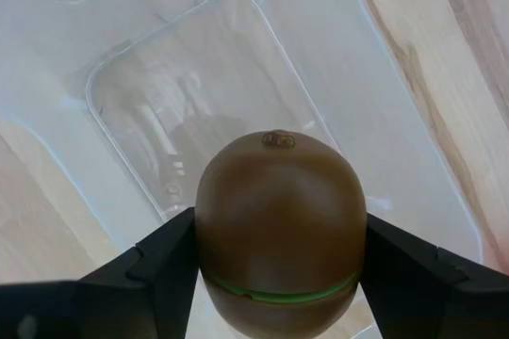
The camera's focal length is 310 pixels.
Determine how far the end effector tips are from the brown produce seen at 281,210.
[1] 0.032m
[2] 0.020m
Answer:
1
